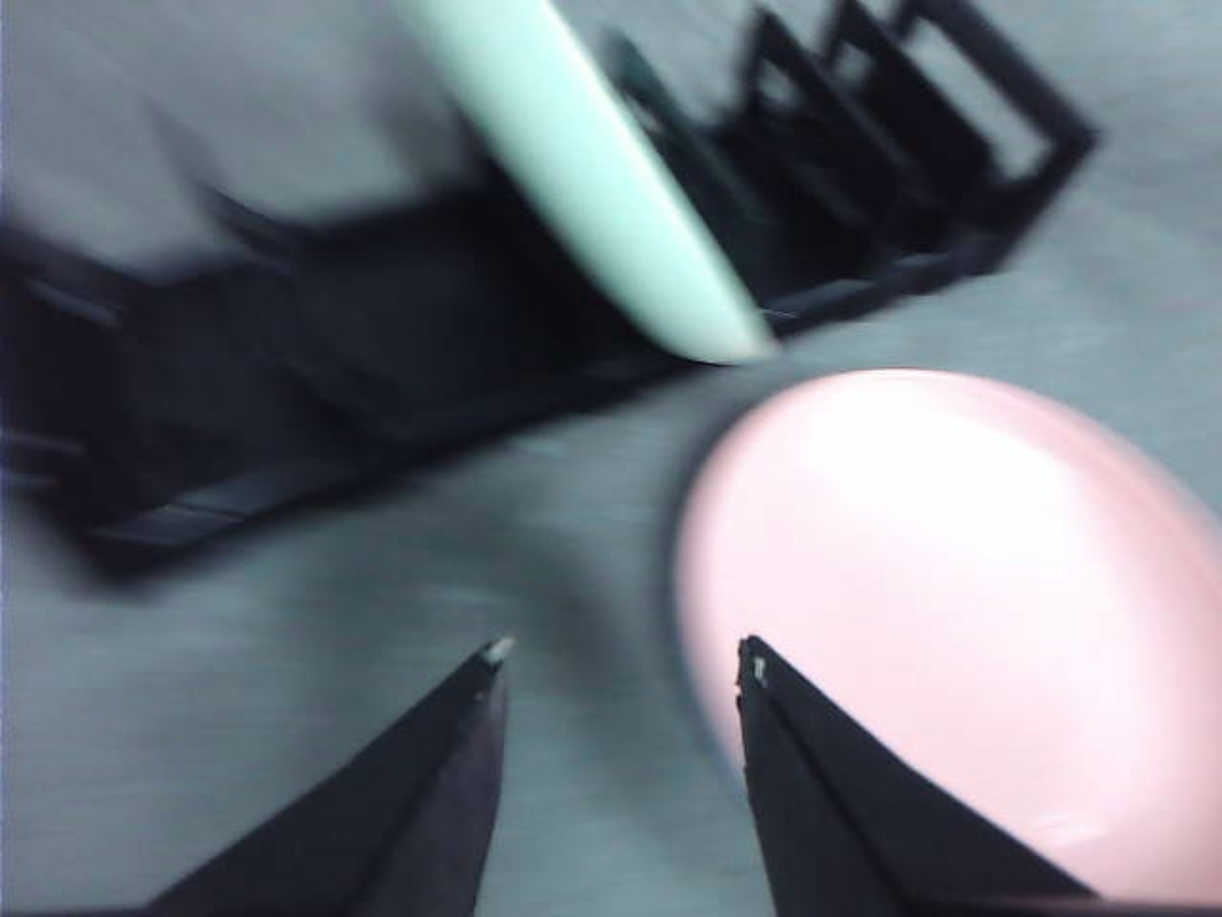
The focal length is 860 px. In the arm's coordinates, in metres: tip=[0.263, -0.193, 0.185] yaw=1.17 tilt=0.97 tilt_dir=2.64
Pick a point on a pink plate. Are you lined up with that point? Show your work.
Pink plate: at (990, 581)
Where the gripper would land if lowered straight down: (551, 876)
Gap right in the picture ~ 0.155 m
Gap up in the picture ~ 0.099 m
Picture right, in the arm's axes = (cos(yaw), sin(yaw)) = (cos(1.17), sin(1.17)) = (0.390, 0.921)
Picture up, in the arm's axes = (-sin(yaw), cos(yaw)) = (-0.921, 0.390)
Move = gap right * picture right + gap up * picture up = 0.155 * (0.390, 0.921) + 0.099 * (-0.921, 0.390) = (-0.031, 0.181) m
New position = tip + move = (0.263, -0.193) + (-0.031, 0.181) = (0.232, -0.012) m
Length of the move = sqrt((-0.031)**2 + 0.181**2) = 0.184 m
Lined up (within 0.02 m)? 0.184 >= 0.02, so no
